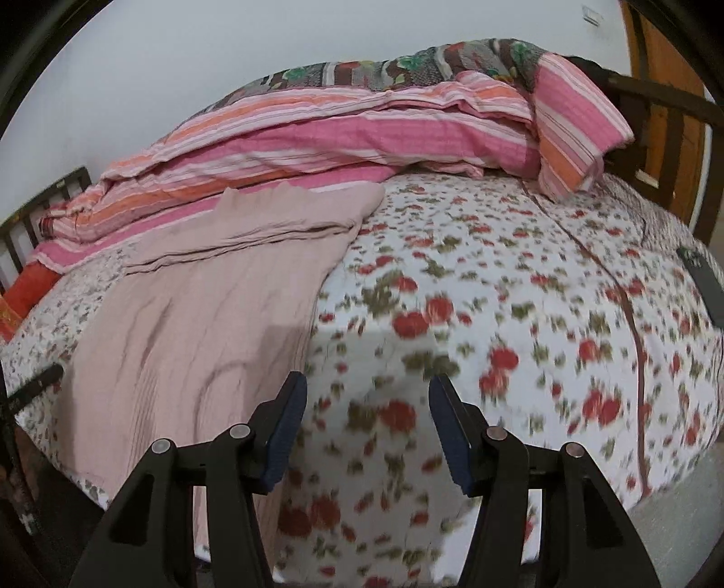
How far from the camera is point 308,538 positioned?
0.113 metres

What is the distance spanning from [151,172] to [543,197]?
2.762 feet

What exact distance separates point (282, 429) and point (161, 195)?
0.675 metres

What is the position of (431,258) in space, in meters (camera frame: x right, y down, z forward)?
(0.055, -0.043, 0.234)

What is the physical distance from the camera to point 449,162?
459mm

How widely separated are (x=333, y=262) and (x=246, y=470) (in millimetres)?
202

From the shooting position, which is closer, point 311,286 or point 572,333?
point 572,333

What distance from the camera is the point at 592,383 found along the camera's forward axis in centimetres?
13.5

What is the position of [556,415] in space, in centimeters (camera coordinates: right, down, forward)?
(11.4, 6.5, 13.1)

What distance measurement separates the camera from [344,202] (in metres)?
0.331

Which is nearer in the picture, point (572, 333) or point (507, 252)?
point (572, 333)

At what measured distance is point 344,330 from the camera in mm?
181

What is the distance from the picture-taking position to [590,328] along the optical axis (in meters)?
0.154

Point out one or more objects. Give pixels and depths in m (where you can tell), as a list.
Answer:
- garment (204, 317): 0.207 m
- dark phone-like slab (704, 285)

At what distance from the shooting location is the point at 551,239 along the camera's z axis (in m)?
0.250

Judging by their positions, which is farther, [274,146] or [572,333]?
[274,146]

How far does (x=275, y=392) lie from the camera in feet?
0.520

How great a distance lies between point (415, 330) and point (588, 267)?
18.9cm
